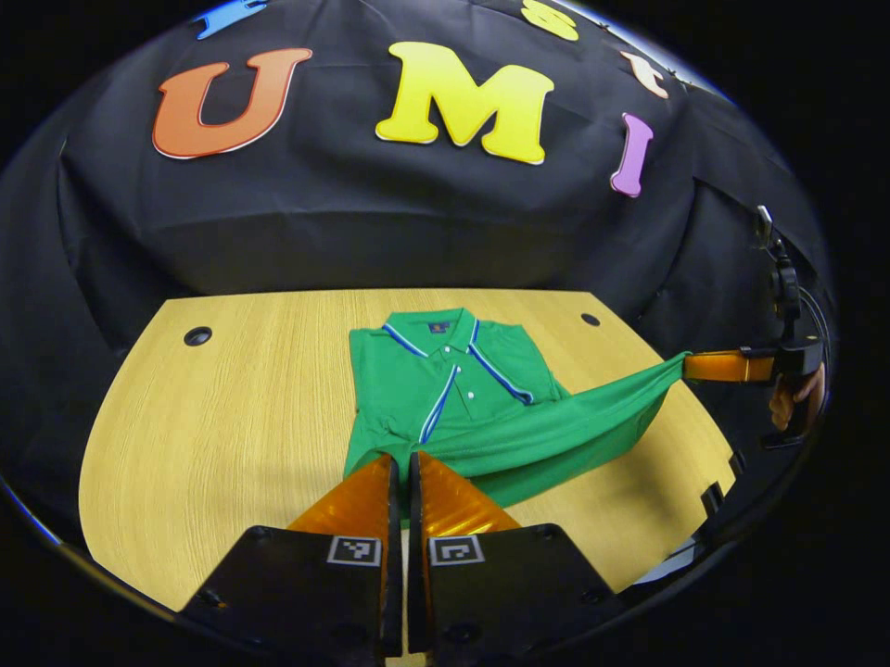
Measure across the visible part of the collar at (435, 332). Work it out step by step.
Real span ~ 15.5 cm
Edge pixels: (392, 336), (478, 329)
Span in the image = sqrt((478 - 392)**2 + (336 - 329)**2) = 86 px
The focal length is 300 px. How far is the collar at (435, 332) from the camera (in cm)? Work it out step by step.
Depth = focal length * real span / span in the image = 300 * 15.5 / 86 = 54.1 cm
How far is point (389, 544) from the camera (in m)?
0.072
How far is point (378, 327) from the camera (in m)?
0.508
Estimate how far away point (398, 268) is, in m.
0.591
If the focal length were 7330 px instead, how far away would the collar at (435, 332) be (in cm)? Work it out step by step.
Depth = focal length * real span / span in the image = 7330 * 15.5 / 86 = 1321.1 cm
